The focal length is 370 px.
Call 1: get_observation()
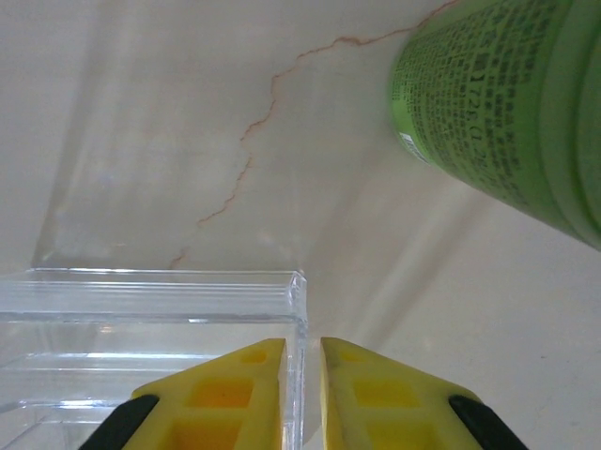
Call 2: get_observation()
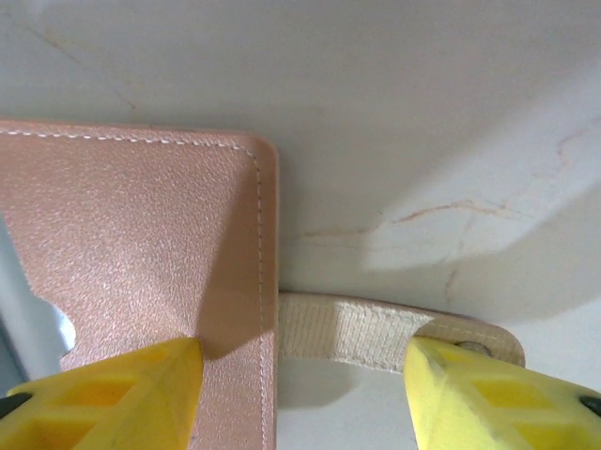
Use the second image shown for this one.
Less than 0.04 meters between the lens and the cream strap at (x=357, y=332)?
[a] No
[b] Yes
[a]
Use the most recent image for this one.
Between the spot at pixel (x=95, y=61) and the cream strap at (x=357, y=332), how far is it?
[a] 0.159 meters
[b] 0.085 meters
[b]
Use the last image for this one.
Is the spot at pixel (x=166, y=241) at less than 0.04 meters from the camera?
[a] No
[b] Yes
[a]
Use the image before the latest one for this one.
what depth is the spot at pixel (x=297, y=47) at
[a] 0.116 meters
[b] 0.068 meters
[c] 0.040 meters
[a]
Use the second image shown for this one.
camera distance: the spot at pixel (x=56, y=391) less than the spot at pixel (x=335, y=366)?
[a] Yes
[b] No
[a]
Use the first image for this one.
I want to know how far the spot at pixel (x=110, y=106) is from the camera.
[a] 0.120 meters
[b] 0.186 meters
[a]
